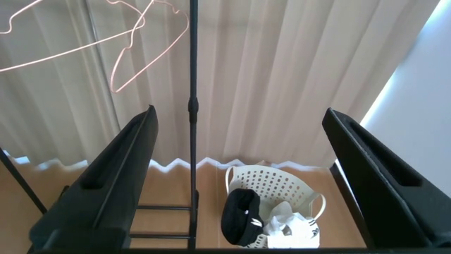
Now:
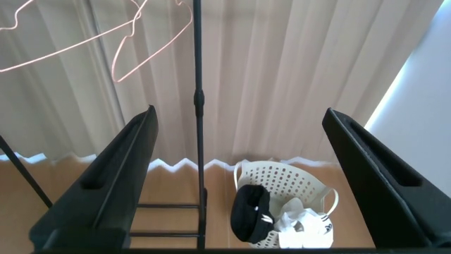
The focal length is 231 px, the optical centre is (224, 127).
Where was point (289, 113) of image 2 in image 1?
[281, 119]
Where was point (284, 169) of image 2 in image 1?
[274, 173]
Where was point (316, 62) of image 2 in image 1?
[308, 70]
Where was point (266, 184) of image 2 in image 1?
[256, 187]
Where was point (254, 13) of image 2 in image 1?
[248, 22]
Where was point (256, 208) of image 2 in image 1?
[246, 212]
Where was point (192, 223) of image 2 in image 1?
[183, 225]
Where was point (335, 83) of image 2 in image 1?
[326, 91]
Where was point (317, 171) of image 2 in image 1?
[306, 175]
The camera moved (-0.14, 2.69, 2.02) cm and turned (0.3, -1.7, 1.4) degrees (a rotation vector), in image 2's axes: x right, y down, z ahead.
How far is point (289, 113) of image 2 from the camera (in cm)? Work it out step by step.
Same point in image 1: (281, 119)
Lens distortion: small
With the camera's turn undone = (281, 119) rotated by (-0.3, 1.7, -1.4) degrees = (288, 119)
Shift in y = 119 - 113 = 6 px, too small to triangulate
Depth ≈ 130.9 cm
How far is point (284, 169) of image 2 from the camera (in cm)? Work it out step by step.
Same point in image 1: (274, 173)
Lens distortion: small
With the camera's turn undone = (274, 173) rotated by (-0.3, 1.7, -1.4) degrees = (282, 173)
Shift in y = 173 - 169 = 4 px, too small to triangulate
Depth ≈ 121.3 cm
